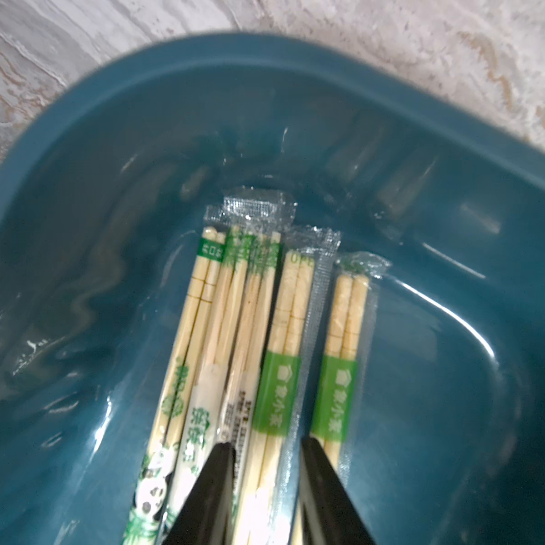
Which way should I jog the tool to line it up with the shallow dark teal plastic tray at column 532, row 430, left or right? Pretty sure it's right.
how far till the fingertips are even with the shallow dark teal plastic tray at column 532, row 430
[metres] 0.012 metres forward.
